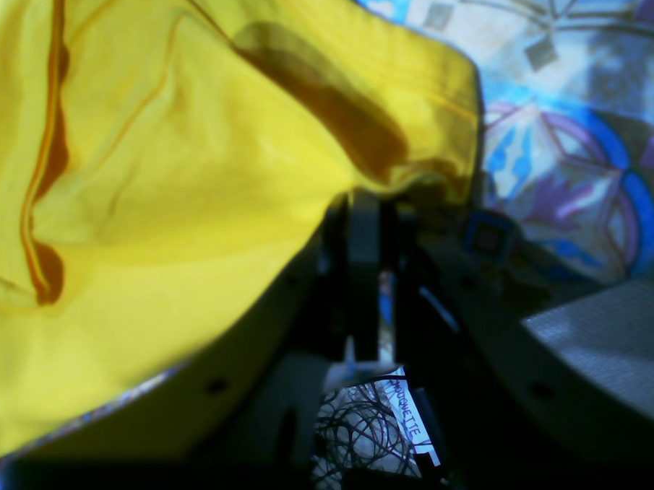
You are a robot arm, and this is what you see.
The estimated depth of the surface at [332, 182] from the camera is 12 centimetres.
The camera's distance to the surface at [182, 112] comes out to 15 centimetres.
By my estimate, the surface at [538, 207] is 11 centimetres from the camera.
